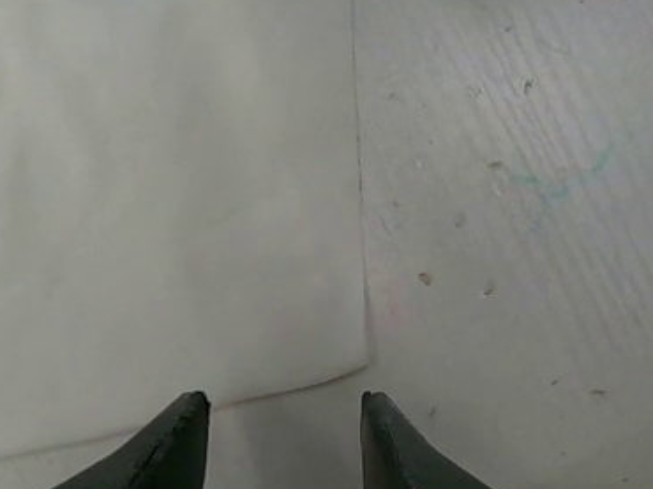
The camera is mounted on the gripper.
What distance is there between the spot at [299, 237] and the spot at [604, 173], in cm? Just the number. 7.5
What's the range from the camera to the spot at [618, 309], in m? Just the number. 0.163
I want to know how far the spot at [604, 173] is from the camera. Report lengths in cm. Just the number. 16.4
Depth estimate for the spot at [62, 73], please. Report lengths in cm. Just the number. 17.7
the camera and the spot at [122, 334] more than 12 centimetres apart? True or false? True.
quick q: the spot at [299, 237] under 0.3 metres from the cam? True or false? True.
